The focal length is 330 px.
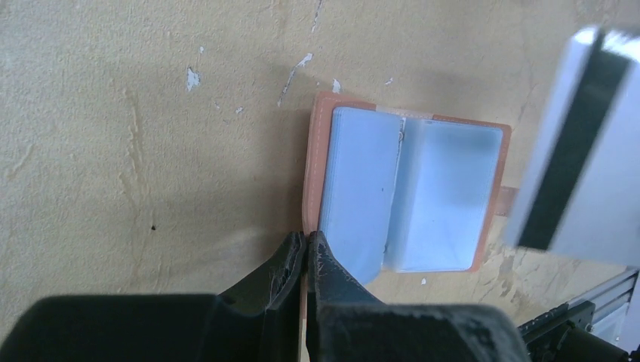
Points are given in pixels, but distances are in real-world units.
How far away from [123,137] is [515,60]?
0.268 meters

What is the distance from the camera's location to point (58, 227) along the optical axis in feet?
0.391

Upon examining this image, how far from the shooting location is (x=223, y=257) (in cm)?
15.7

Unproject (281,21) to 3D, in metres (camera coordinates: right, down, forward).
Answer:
(-0.019, -0.074, 0.146)

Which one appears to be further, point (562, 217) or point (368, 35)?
point (368, 35)

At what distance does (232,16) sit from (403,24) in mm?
98

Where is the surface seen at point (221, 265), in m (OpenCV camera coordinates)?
(-0.050, 0.039, 0.157)

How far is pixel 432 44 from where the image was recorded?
19.8 centimetres

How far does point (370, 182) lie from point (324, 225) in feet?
0.115

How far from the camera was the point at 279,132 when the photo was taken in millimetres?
158

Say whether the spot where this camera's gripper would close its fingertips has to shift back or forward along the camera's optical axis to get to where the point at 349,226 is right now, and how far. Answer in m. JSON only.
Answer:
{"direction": "forward", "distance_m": 0.019}

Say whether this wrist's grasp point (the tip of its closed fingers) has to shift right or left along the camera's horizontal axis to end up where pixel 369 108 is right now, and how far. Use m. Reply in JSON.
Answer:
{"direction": "right", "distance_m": 0.030}

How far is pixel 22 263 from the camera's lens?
116 millimetres

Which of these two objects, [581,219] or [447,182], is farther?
[447,182]

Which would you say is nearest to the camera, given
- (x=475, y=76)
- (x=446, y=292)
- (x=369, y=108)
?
(x=369, y=108)

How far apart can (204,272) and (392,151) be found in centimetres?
11.3

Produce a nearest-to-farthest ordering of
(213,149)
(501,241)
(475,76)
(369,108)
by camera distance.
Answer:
(213,149)
(369,108)
(475,76)
(501,241)

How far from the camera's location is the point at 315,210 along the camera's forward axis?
15.3cm

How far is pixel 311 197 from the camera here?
0.151 meters

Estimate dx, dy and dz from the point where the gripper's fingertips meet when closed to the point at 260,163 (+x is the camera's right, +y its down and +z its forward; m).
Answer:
(-0.023, -0.035, 0.008)

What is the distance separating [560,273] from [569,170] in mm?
360

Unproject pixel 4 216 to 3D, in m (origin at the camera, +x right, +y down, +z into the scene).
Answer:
(-0.110, 0.011, 0.111)

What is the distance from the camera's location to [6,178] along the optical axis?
109 mm

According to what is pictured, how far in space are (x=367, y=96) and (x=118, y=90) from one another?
0.390ft

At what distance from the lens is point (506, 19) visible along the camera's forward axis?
231 millimetres

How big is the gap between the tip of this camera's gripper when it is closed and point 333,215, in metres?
0.018

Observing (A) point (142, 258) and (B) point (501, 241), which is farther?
(B) point (501, 241)
